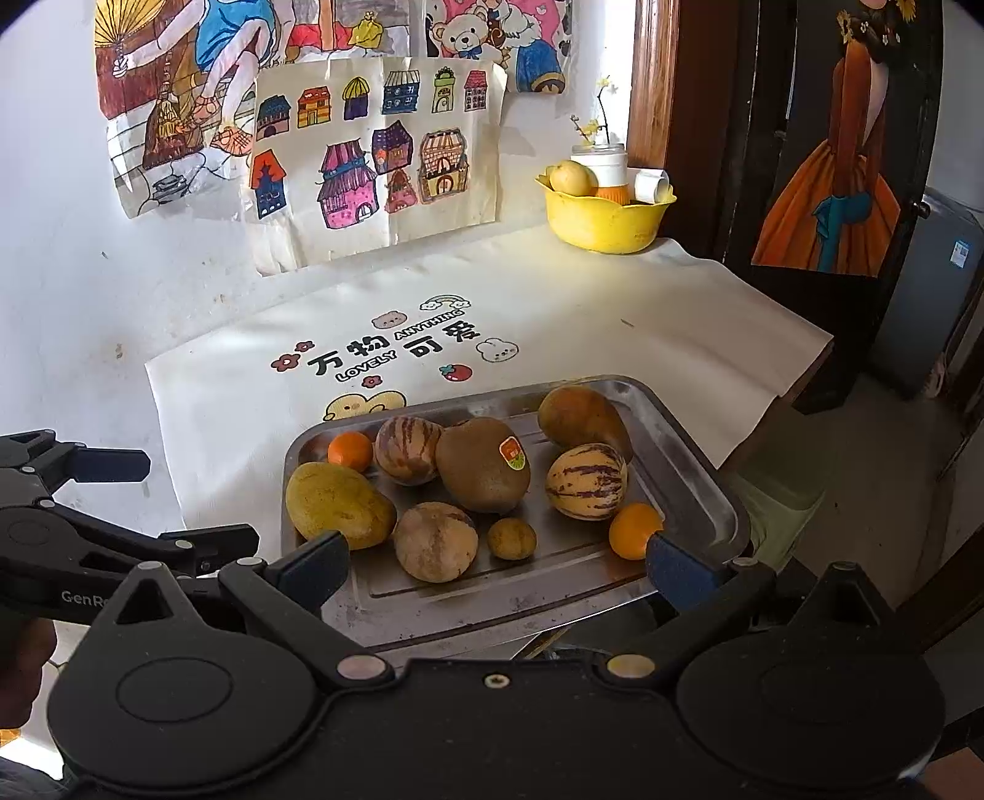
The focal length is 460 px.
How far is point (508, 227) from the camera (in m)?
0.693
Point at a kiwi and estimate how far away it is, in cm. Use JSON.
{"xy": [483, 465], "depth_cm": 28.3}
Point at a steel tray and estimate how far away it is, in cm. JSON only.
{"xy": [572, 579], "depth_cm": 26.7}
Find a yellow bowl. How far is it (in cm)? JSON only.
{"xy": [589, 223], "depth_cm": 58.4}
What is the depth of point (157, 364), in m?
0.429
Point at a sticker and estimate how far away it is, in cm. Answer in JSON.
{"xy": [510, 448], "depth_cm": 28.8}
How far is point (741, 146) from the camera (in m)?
0.680
